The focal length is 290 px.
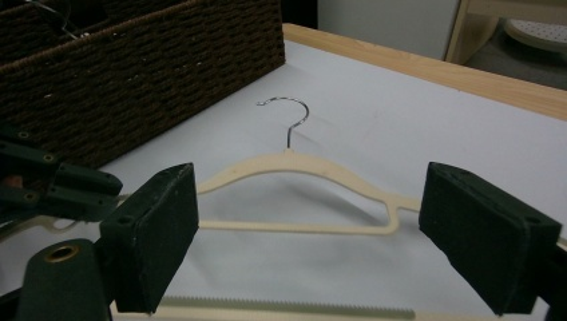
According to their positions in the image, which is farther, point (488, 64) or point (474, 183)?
point (488, 64)

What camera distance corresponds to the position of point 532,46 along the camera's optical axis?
137.0cm

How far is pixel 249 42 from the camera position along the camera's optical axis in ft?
1.218

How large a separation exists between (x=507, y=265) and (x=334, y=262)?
0.149 m

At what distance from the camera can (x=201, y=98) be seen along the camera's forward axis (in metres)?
0.359

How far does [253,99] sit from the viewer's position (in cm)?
37.8

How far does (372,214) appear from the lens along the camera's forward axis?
233 millimetres

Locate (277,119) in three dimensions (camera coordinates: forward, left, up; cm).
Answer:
(34.0, 0.6, 4.7)

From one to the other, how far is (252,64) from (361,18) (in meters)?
1.271

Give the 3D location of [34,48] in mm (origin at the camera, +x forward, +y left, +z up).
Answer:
(423, 365, 163)

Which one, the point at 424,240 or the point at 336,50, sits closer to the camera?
the point at 424,240

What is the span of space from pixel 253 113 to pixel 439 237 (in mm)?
291

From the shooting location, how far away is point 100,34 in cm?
26.1

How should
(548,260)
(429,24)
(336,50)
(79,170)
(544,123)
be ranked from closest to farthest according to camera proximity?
(548,260) < (79,170) < (544,123) < (336,50) < (429,24)

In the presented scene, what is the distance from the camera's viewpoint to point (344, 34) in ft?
5.069

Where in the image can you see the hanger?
[301,163]

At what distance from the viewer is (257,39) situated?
1.241 feet

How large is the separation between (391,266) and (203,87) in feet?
0.927
